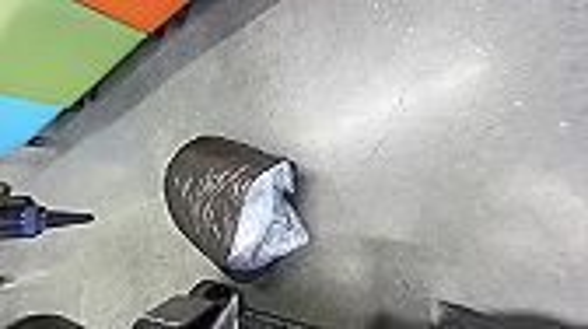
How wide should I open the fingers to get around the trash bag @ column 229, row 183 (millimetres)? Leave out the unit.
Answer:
288
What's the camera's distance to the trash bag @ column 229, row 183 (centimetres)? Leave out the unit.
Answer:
67.7
